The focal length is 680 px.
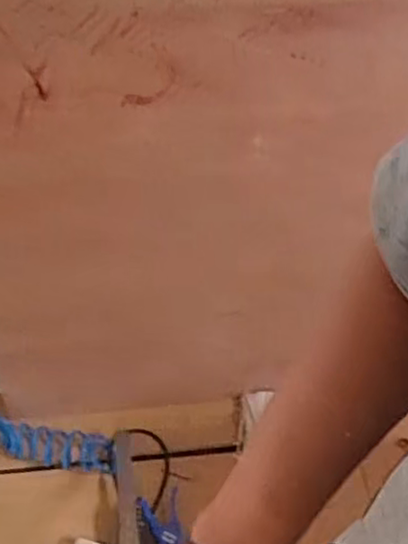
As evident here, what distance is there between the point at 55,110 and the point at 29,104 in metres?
0.03

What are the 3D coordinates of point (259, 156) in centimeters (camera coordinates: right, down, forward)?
(8.1, -16.9, 100.6)

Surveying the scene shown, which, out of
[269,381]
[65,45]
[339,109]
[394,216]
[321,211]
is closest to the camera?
[394,216]

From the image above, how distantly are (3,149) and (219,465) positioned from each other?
784mm

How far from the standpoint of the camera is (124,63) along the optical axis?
88.2cm

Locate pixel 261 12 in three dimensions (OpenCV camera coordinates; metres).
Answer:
(0.071, -0.321, 0.854)

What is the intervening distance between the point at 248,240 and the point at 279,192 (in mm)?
113

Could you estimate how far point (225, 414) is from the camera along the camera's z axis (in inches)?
60.25

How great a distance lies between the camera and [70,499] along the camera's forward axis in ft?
4.46

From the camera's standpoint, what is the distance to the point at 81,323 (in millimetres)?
1253

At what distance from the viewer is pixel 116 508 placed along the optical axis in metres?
1.33

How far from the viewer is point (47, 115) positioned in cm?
91.9

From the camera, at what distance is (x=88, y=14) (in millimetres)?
821

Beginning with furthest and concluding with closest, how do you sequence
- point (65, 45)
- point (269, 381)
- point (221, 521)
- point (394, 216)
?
point (269, 381)
point (65, 45)
point (221, 521)
point (394, 216)

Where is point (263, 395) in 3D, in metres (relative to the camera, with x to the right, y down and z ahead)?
(0.130, 0.272, 1.493)

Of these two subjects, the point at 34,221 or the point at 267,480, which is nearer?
the point at 267,480

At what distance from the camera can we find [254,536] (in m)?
0.39

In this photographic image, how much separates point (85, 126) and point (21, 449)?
788 mm

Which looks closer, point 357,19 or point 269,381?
point 357,19

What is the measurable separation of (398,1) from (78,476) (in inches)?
41.31

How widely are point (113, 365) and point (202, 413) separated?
274 mm

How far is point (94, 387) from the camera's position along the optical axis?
1408mm

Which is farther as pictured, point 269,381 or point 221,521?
point 269,381
